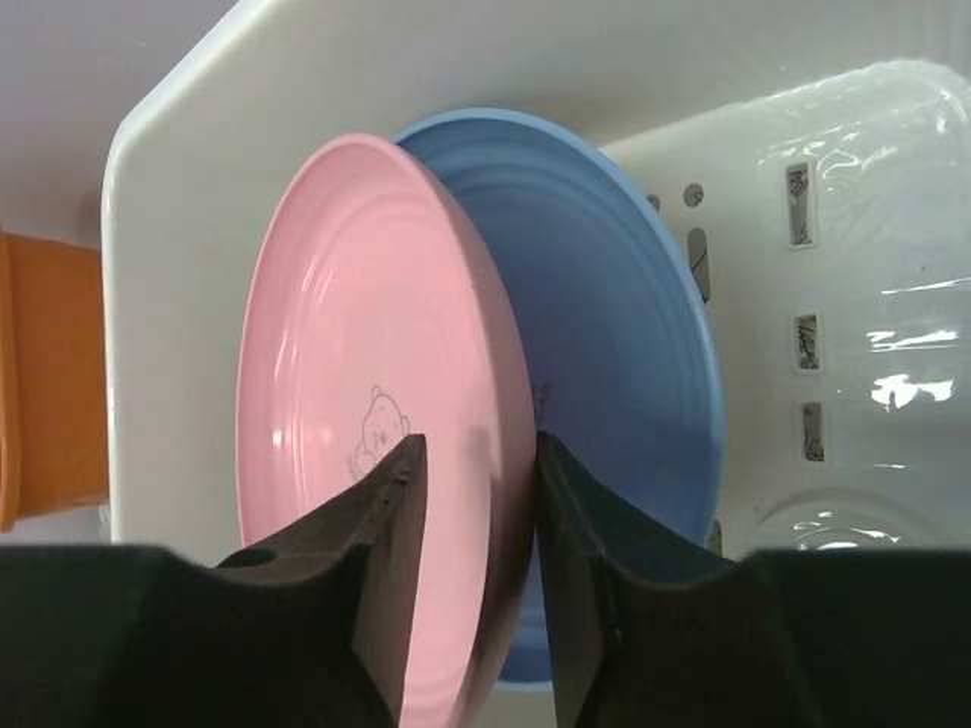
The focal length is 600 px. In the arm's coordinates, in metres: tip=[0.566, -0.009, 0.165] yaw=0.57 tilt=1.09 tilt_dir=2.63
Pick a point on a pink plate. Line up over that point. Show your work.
Pink plate: pixel (383, 337)
Spot straight below the gripper: (480, 447)
Offset right in the image ≈ -0.058 m
Offset up in the image ≈ 0.032 m
Image right, in the arm's axes = (cos(yaw), sin(yaw)) = (cos(0.57), sin(0.57)) = (0.842, 0.540)
Image up, in the arm's axes = (-sin(yaw), cos(yaw)) = (-0.540, 0.842)
Move = offset right × image right + offset up × image up = -0.058 × (0.842, 0.540) + 0.032 × (-0.540, 0.842) = (-0.066, -0.004) m
New position = tip + move = (0.566, -0.009) + (-0.066, -0.004) = (0.500, -0.013) m
Length of the move = √((-0.066)² + (-0.004)²) = 0.066 m
Lined up before moving (within 0.02 m)? 0.066 ≥ 0.02, so no
